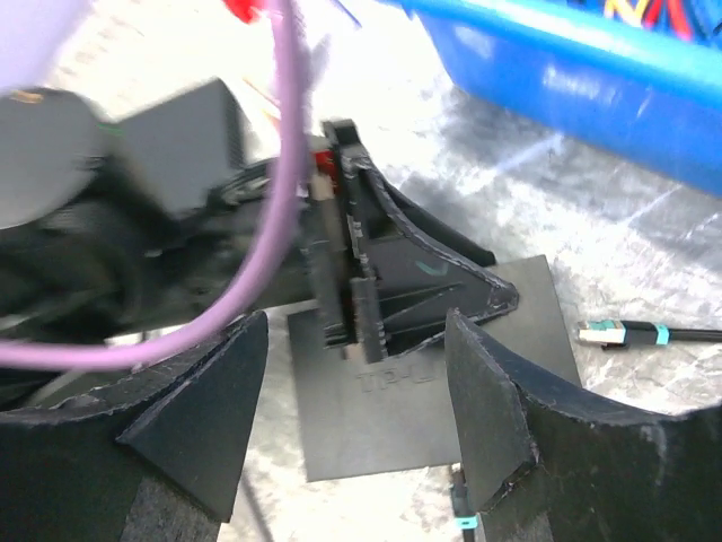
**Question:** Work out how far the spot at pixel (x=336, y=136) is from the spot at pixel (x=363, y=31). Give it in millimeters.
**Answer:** 169

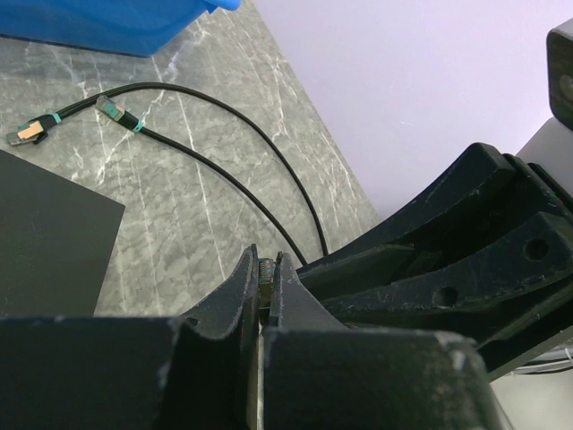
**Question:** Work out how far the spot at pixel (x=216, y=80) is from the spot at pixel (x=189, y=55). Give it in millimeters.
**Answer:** 48

